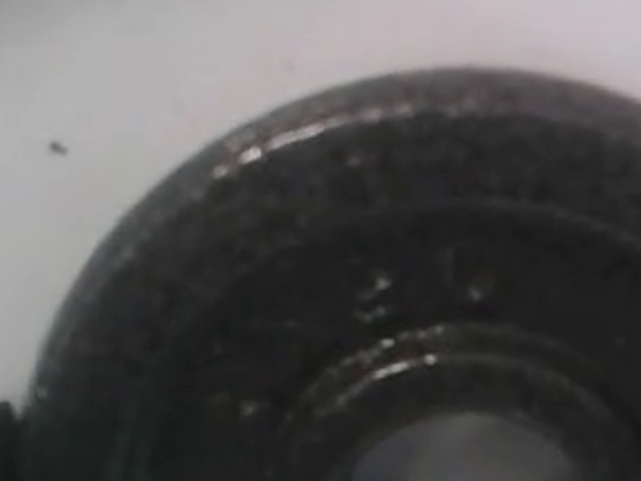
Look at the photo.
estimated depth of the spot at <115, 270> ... 105 mm.
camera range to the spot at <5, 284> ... 118 mm.
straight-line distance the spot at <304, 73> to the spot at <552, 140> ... 27 mm.
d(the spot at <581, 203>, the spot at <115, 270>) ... 43 mm.
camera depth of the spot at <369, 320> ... 103 mm.
